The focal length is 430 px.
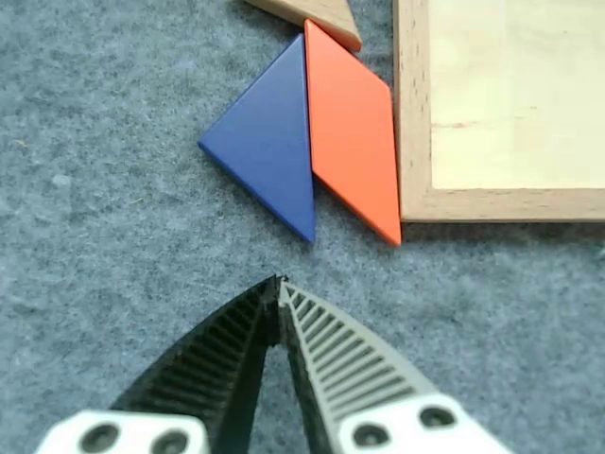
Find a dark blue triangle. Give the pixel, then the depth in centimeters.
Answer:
[269,141], 12.7 centimeters

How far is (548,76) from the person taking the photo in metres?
0.134

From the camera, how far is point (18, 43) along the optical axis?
141 millimetres

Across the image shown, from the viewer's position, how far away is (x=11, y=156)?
0.138 meters

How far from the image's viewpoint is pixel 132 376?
13.3cm

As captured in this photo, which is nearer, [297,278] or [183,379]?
[183,379]

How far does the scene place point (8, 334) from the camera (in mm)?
134

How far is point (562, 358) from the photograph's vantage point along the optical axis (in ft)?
0.423

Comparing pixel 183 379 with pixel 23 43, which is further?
pixel 23 43

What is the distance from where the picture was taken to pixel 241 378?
0.092 metres

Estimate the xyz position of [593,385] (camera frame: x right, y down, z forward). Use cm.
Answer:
(8.7, 4.7, 12.8)

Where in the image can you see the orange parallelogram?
[350, 141]

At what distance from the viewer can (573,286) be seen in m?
0.131

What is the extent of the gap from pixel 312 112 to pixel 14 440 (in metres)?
0.136

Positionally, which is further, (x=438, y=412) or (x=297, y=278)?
(x=297, y=278)

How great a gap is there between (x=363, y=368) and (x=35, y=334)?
106 millimetres

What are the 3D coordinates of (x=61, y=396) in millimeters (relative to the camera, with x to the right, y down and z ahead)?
(-74, 52, 132)

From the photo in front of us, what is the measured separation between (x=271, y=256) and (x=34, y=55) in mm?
103
